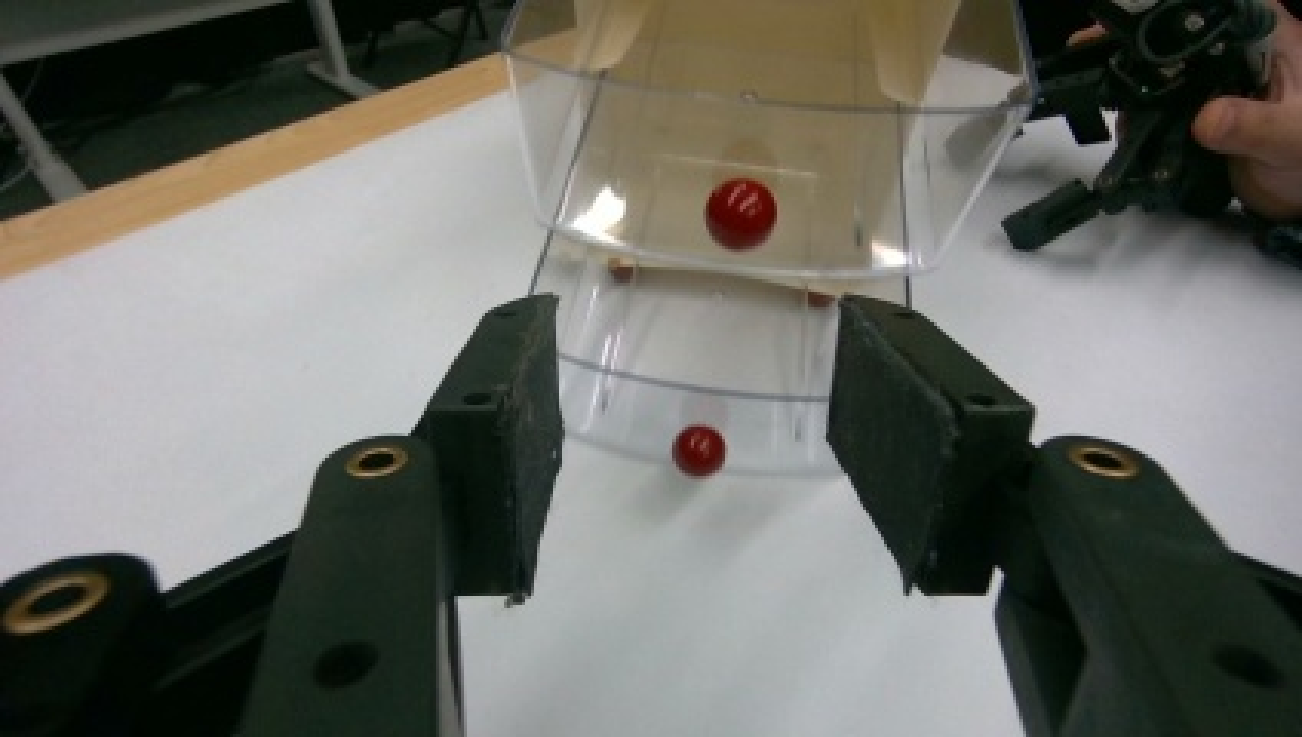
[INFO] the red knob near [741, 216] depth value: 0.16 meters
